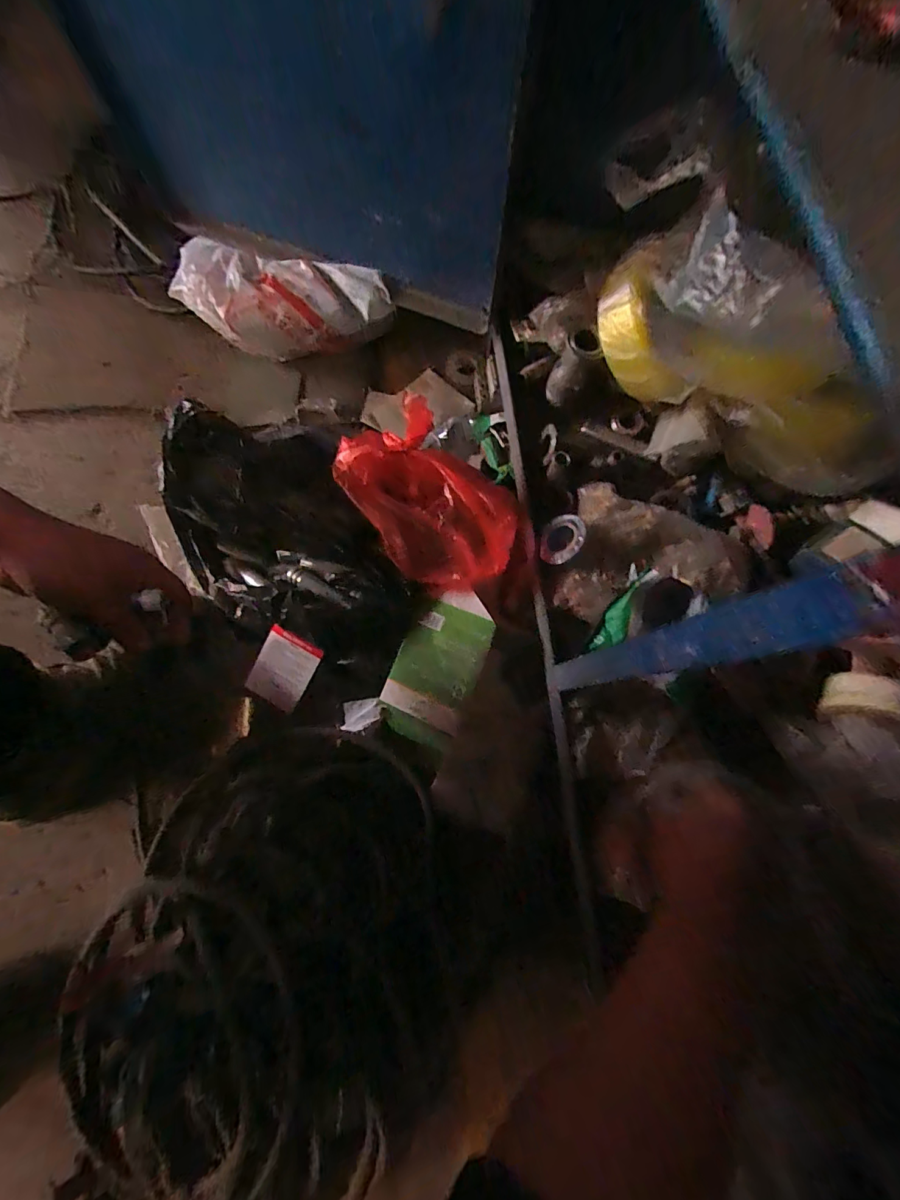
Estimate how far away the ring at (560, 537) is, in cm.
49.0
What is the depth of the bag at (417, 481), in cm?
49.8
